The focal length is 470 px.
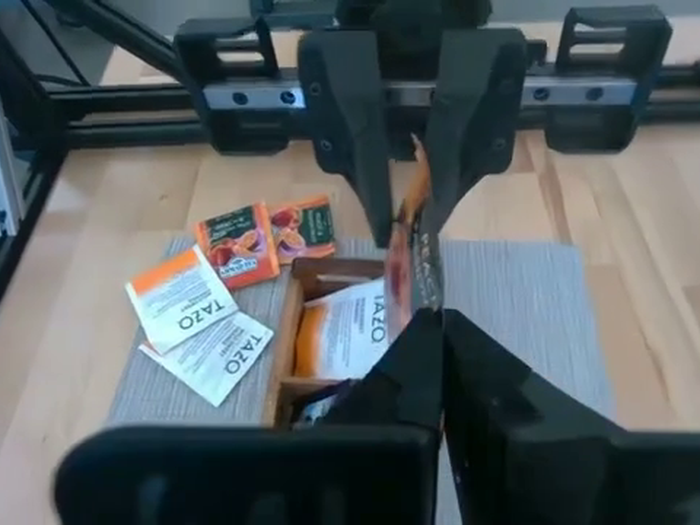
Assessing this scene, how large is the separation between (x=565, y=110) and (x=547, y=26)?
1.545ft

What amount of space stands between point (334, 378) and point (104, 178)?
329 mm

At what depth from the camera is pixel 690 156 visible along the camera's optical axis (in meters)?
0.440

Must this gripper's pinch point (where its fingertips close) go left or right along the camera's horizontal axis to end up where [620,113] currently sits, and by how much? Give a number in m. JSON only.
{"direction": "right", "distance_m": 0.093}

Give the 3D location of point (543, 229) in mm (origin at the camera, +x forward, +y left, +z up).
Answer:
(410, -172, 29)

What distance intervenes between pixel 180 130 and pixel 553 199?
1.220ft

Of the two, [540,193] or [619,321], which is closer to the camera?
[619,321]

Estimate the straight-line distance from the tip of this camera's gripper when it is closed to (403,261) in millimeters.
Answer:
23

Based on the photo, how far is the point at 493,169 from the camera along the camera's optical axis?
191 mm

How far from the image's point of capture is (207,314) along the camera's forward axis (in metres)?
0.391

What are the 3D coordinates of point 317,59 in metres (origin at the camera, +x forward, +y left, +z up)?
(0.170, 0.011, 0.072)

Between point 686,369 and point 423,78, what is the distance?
1.003 feet

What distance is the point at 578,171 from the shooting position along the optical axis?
441 mm

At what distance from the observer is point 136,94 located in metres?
0.510

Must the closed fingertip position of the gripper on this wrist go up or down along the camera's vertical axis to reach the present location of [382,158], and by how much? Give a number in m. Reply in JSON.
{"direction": "up", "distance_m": 0.052}

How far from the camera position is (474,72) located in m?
0.159

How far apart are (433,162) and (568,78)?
8.1cm

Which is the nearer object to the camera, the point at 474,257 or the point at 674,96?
the point at 474,257

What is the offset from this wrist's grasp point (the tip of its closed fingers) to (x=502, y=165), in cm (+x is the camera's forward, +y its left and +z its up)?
(8.4, -4.2, 5.8)

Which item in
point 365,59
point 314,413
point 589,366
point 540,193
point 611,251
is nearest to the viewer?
point 365,59

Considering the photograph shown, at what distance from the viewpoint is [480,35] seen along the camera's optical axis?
16.1 cm

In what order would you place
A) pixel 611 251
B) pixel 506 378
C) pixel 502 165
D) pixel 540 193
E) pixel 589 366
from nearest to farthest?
pixel 506 378, pixel 502 165, pixel 589 366, pixel 611 251, pixel 540 193

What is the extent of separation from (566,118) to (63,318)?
1.305 ft

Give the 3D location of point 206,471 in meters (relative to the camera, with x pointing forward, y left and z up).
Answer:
(0.037, 0.011, -0.016)

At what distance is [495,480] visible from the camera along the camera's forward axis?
0.215 feet

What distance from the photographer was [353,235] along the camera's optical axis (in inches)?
16.67

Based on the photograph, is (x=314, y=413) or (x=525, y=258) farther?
(x=525, y=258)
